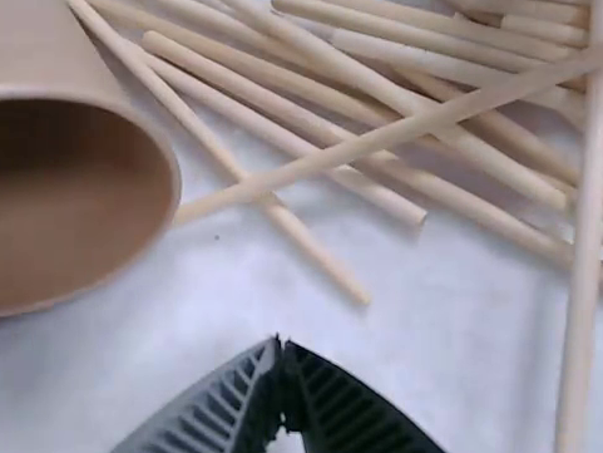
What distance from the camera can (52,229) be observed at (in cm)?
15.3

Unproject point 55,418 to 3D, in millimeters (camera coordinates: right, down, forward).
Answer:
(-70, 55, 162)

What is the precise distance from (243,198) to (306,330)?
0.133 feet

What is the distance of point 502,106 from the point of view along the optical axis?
148 mm

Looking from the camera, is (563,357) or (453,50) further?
(453,50)

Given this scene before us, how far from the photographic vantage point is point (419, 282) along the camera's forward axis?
0.144 m

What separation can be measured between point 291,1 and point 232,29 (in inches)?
0.76

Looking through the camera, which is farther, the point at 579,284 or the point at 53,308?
the point at 53,308

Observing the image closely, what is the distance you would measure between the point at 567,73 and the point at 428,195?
4.5cm

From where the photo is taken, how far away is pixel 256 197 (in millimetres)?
159

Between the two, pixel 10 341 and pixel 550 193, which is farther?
pixel 10 341

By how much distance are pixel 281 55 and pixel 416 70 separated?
0.039m

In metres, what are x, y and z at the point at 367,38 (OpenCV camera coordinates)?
(0.019, -0.053, 0.162)

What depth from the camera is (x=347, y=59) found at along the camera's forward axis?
0.161 metres

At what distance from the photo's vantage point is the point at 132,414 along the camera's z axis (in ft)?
0.512

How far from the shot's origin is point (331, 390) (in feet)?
0.359

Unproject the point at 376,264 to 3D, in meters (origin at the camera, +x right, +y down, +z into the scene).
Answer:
(0.020, 0.010, 0.148)

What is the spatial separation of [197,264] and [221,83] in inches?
2.13

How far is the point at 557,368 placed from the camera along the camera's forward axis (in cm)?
13.3

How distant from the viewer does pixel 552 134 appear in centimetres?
14.4

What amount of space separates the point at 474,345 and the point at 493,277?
1.8cm
